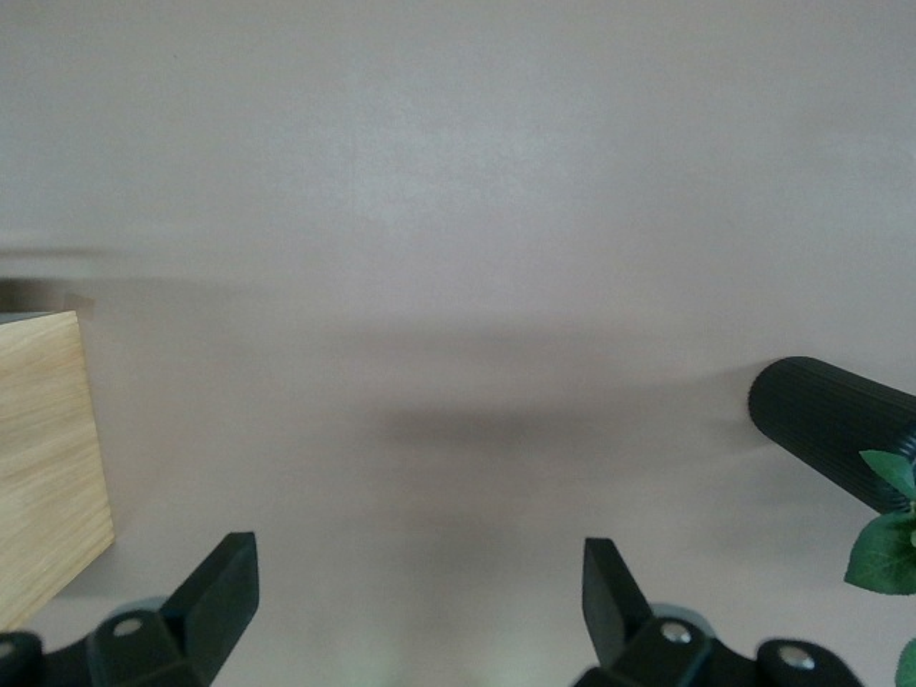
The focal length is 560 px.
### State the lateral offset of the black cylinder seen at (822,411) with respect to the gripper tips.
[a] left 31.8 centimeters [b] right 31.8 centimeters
b

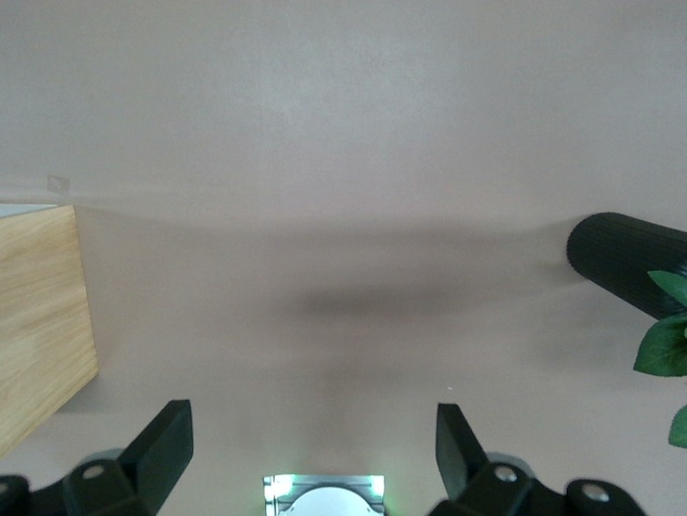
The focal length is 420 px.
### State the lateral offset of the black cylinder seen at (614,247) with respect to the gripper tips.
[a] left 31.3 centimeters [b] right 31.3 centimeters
b

